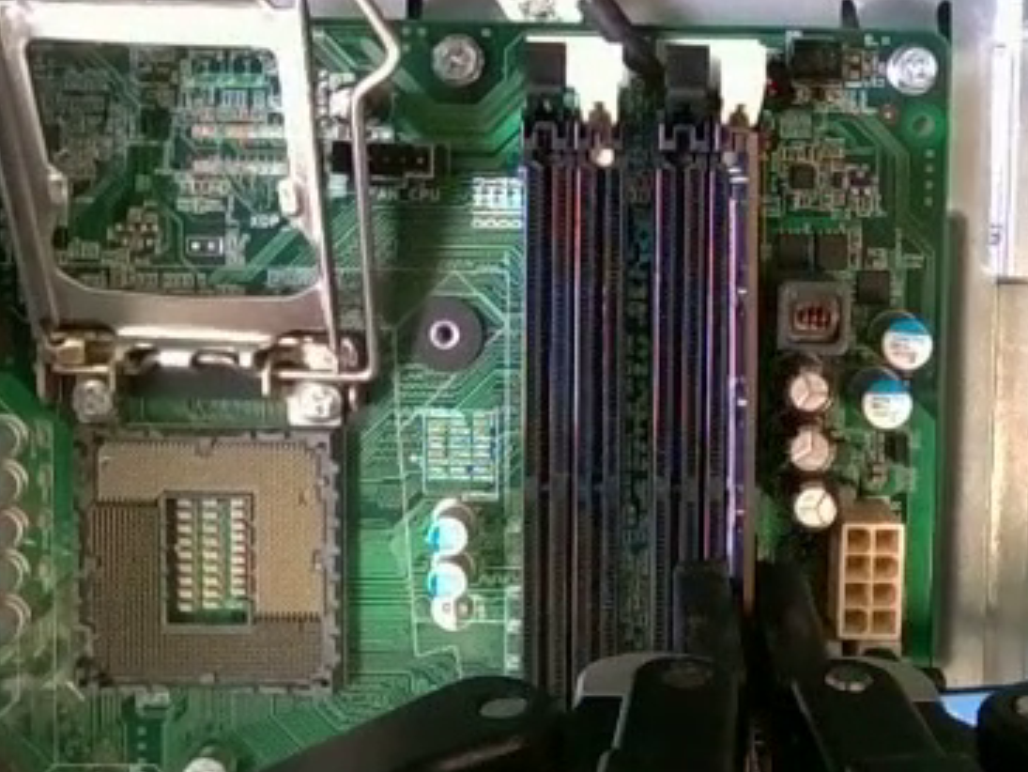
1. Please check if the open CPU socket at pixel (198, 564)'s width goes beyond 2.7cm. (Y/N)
Y
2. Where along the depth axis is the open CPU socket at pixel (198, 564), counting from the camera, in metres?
0.178m
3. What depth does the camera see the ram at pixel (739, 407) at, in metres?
0.164m
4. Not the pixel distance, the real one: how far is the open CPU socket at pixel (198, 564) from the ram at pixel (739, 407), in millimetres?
91mm
